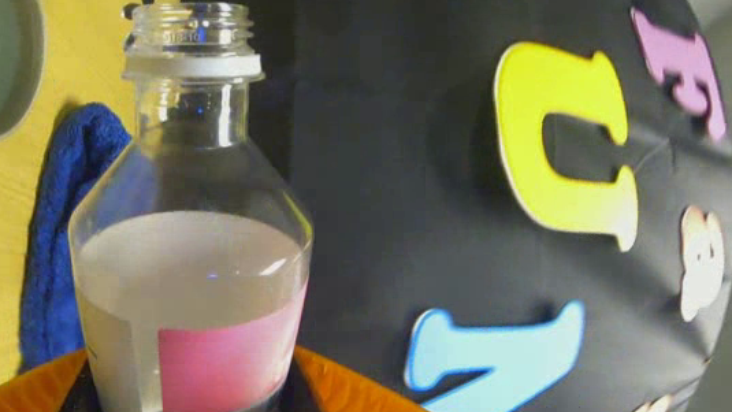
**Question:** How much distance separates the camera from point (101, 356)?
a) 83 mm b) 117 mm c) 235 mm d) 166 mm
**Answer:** a

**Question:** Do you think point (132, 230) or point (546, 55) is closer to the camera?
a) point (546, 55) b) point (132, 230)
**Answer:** b

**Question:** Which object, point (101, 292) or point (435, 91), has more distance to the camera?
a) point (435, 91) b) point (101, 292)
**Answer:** a

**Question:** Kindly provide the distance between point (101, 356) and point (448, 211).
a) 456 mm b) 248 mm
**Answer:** a

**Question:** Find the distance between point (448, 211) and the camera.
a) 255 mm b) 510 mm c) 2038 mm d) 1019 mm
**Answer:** b

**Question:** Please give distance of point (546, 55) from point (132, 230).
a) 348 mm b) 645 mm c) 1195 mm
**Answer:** b

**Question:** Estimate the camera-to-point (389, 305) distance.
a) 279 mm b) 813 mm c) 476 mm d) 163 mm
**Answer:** c

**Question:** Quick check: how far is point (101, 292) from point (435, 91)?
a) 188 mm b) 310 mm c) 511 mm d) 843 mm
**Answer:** c

